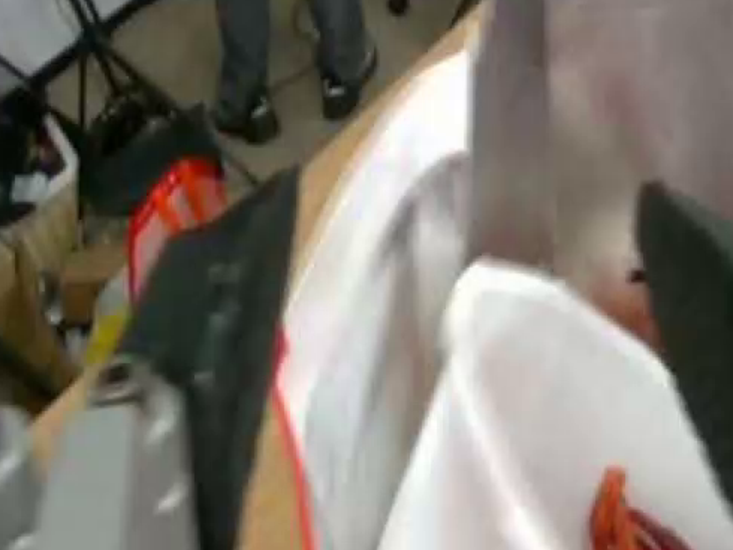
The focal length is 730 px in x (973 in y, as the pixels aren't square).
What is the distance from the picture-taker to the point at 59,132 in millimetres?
1980

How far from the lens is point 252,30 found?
1.962 metres

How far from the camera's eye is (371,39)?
206.2 cm

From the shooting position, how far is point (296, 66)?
2.219 metres

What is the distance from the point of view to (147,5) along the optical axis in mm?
2723

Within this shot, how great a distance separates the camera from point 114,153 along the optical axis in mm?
1939

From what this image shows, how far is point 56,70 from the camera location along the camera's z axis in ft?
8.463

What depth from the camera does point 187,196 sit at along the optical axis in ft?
5.221

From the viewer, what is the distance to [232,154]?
2077 millimetres
